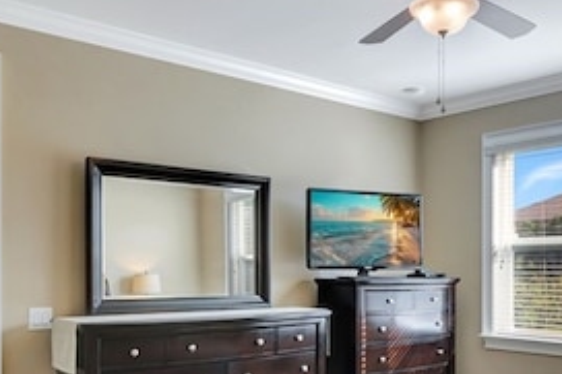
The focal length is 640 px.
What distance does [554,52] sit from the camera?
4.03 m

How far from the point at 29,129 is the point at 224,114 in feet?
3.96

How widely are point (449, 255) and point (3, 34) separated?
3.42m

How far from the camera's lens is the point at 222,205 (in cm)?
414

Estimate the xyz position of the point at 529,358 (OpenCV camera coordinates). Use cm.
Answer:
(181, 124, 442)

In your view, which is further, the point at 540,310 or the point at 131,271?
the point at 540,310

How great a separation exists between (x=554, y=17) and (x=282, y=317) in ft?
7.21

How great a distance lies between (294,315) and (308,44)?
1.60 metres

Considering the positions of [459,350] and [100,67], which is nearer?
[100,67]

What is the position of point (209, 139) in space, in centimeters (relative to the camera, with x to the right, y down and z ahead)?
(-44, -28, 420)

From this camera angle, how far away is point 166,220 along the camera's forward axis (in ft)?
12.8

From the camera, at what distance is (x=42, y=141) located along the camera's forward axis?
3.59 metres

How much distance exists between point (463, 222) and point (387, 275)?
861 millimetres

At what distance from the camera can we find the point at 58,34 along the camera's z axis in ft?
12.2

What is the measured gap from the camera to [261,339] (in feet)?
11.8

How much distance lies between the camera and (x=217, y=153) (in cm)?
422

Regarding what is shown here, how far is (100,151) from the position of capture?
377 cm

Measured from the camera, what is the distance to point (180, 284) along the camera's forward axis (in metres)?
3.87

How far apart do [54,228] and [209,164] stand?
1.04 m

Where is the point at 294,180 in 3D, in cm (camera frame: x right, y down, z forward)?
(10, -2, 458)

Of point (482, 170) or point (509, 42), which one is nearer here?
point (509, 42)
